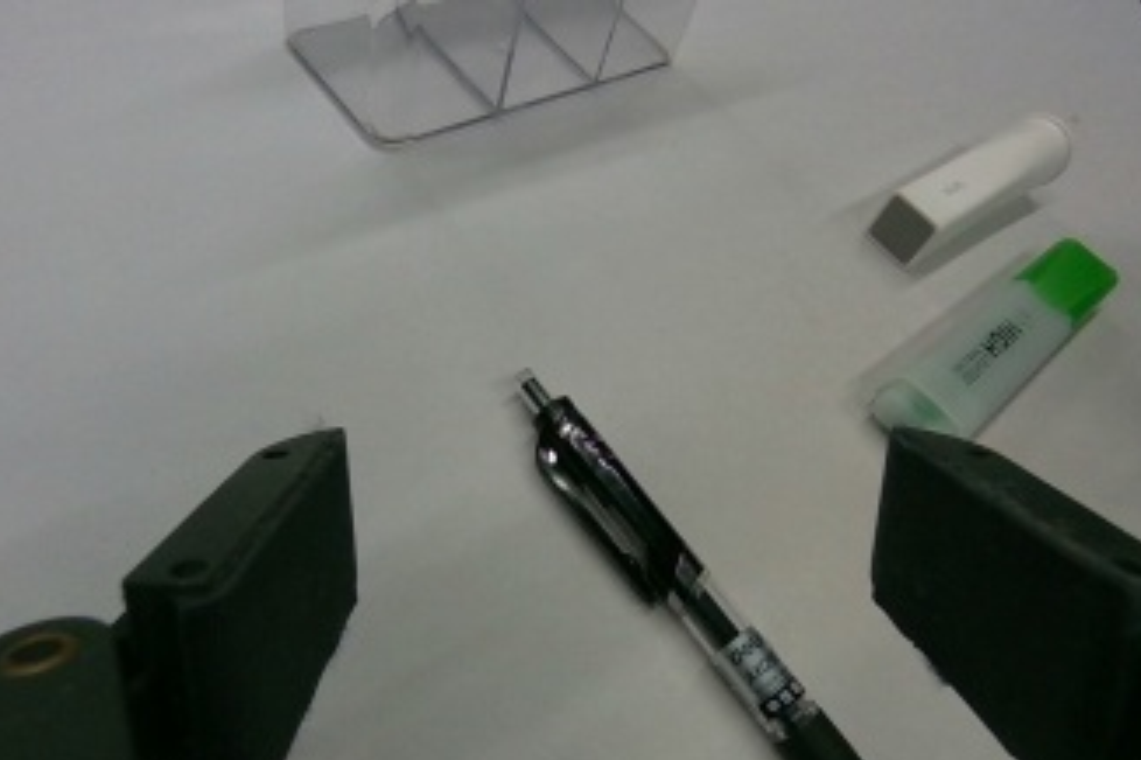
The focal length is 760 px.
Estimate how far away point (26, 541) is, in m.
0.141
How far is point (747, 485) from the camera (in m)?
0.188
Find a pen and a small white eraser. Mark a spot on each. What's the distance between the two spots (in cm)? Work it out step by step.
Pen: pixel (579, 464), depth ≈ 17.1 cm
Small white eraser: pixel (1006, 166), depth ≈ 25.3 cm
Gap across the image ≈ 17.5 cm
Depth gap = 25.3 - 17.1 = 8.2 cm
Straight-line distance = √(gap across the image² + depth gap²) = √(17.5² + 8.2²) = 19.3 cm
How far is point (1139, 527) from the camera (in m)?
0.212
